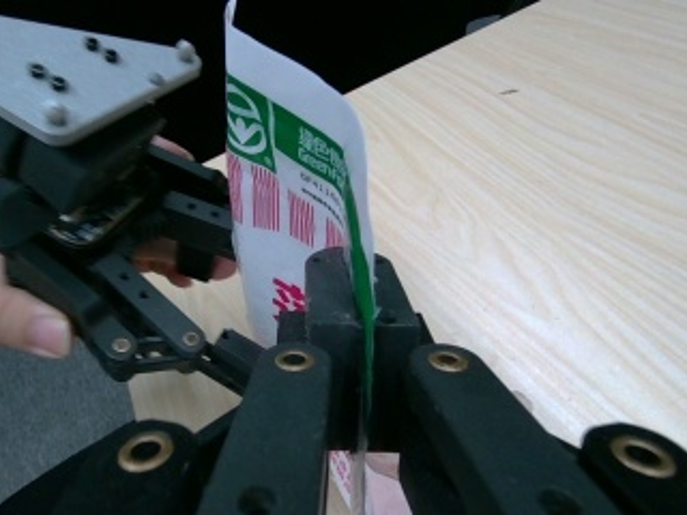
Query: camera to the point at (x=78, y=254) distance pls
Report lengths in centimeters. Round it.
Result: The point at (x=78, y=254) sits 15 centimeters from the camera.
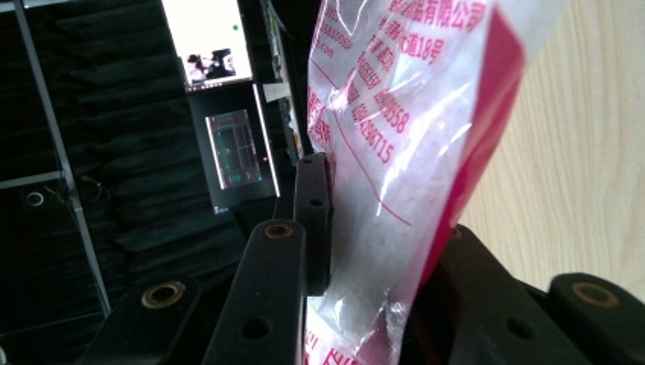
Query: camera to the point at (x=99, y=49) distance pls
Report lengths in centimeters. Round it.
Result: The point at (x=99, y=49) sits 275 centimeters from the camera.
